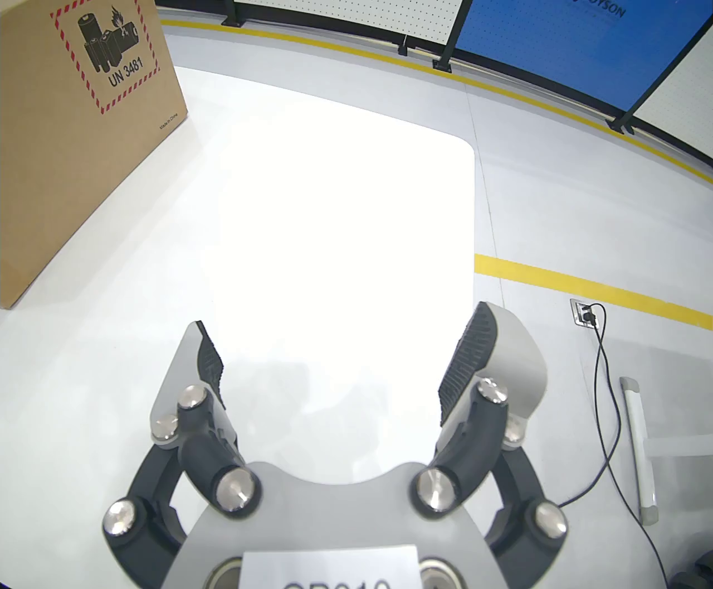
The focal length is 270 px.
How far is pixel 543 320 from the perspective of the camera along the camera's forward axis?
1019 mm

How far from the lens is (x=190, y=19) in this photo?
4.989 ft

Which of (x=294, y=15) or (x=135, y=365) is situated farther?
(x=294, y=15)

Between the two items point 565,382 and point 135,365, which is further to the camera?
point 565,382

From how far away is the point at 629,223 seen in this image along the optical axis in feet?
4.005

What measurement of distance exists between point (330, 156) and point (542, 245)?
3.685 ft

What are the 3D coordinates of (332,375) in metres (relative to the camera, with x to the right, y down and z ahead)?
(-0.015, 0.069, 0.227)

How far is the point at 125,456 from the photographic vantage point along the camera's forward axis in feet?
0.600

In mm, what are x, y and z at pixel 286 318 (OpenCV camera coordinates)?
(-57, 23, 242)

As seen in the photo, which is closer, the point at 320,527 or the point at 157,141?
the point at 320,527

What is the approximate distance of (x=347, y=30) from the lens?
1670 mm

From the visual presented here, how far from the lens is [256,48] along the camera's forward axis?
4.684ft

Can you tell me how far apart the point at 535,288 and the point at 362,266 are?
108.6cm

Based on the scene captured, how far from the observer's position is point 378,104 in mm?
1327

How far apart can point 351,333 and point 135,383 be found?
17.6cm

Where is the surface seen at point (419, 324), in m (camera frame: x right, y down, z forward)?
(0.068, 0.030, 0.261)

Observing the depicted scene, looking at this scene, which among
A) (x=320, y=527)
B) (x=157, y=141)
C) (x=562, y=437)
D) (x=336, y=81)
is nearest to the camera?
(x=320, y=527)

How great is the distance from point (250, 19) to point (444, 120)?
1514 mm

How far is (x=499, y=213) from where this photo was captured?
1.129 metres

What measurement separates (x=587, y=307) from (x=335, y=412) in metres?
1.270

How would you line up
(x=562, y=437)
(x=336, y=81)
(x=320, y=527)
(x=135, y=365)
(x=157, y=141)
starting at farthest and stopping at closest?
(x=336, y=81) > (x=562, y=437) > (x=157, y=141) > (x=135, y=365) > (x=320, y=527)

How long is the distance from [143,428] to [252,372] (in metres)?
0.085

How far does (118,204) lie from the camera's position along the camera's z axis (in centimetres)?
26.3
